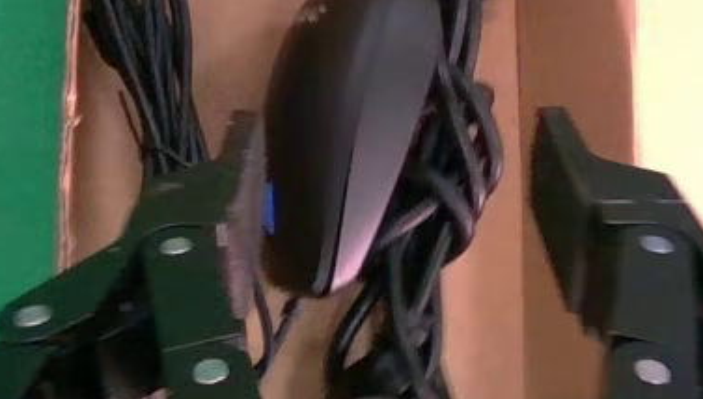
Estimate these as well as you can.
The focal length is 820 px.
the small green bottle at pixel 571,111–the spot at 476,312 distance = no small green bottle visible
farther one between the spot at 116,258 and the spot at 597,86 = the spot at 597,86
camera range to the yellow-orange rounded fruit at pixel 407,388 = not in frame
